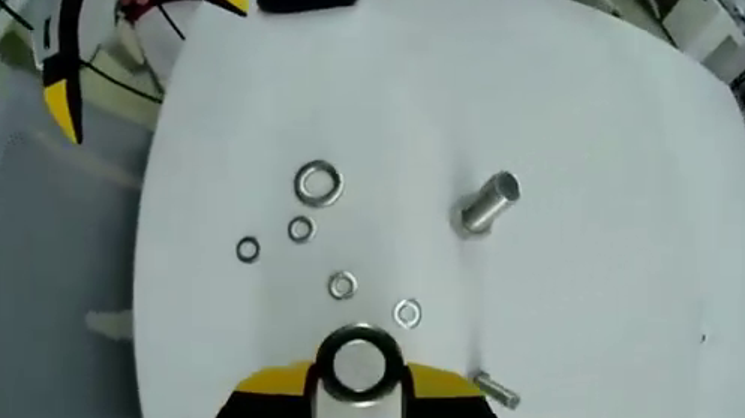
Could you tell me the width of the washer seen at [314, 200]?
35 millimetres
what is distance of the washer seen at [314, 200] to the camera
225 millimetres
